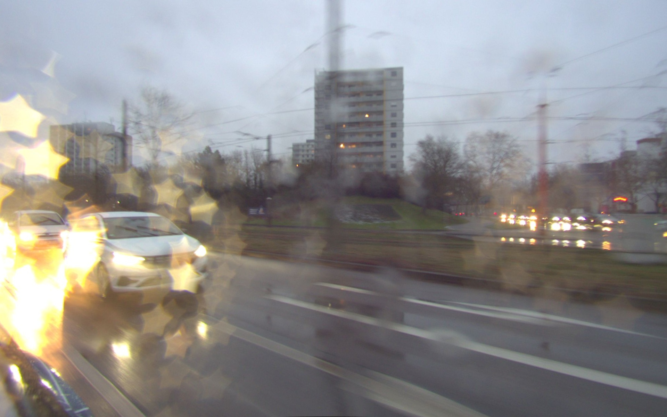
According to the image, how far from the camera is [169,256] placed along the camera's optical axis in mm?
6914

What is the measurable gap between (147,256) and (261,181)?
58.8 m

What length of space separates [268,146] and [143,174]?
87.5 ft

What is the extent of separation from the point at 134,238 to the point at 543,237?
28.8 metres

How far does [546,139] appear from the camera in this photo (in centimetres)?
2759

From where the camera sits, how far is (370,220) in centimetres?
4802

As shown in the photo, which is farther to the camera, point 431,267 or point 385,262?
point 385,262

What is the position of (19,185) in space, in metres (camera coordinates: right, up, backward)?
(-47.57, 3.32, -53.40)

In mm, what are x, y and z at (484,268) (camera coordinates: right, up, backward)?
(3401, -1300, -7532)

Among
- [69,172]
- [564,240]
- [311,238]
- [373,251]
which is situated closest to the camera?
[373,251]

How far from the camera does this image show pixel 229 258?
11371 mm

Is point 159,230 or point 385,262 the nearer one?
point 159,230

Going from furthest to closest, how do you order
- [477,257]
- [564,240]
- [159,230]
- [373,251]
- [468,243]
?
[564,240]
[468,243]
[373,251]
[477,257]
[159,230]

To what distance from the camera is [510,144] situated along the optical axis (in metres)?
73.6

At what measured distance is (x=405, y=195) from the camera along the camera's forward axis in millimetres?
57953

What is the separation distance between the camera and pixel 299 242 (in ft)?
58.1

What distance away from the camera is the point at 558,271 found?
25.8 feet

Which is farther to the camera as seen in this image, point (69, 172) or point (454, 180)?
point (454, 180)

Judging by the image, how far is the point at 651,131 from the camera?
40.5m

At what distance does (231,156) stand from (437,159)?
1642 inches

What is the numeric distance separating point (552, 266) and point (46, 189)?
49.3 metres

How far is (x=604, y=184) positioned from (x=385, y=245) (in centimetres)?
2880

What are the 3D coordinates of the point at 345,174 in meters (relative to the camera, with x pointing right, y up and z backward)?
(3.22, 5.94, -64.08)
